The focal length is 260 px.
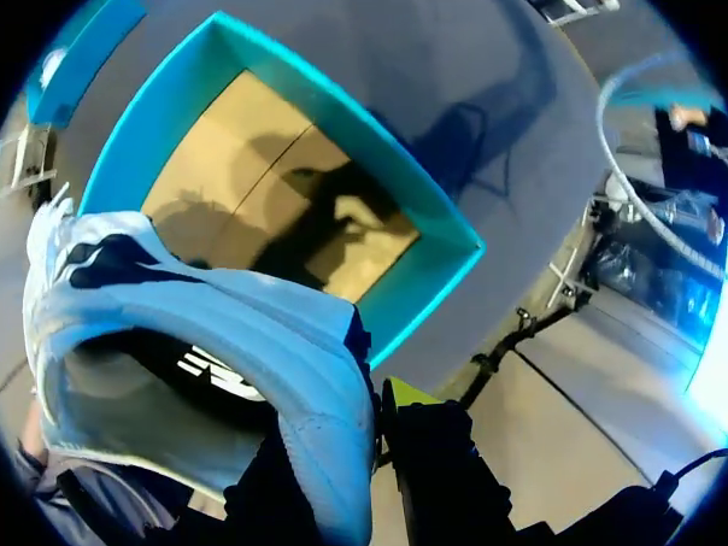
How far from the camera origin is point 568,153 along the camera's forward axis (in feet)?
1.141

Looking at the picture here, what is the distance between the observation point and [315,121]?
267 mm

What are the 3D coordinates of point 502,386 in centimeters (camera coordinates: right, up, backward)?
(81.5, -66.6, -123.9)

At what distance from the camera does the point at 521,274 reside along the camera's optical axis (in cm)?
40.0

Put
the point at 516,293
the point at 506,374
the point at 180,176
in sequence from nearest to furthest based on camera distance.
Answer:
1. the point at 180,176
2. the point at 516,293
3. the point at 506,374

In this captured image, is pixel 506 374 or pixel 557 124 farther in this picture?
pixel 506 374

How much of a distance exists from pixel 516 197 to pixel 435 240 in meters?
0.197

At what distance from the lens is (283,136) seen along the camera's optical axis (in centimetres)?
28.5

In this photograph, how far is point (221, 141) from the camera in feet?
0.889

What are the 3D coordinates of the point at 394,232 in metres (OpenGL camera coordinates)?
(0.042, 0.056, -0.341)

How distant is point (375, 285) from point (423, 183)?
180 millimetres

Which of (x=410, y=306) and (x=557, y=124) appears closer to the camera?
(x=410, y=306)

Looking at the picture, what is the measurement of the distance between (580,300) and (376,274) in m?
1.872

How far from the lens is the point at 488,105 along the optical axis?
0.309 meters

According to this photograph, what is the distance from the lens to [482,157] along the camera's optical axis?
0.333 meters

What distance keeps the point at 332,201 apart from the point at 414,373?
1.033 feet

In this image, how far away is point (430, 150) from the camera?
0.321m

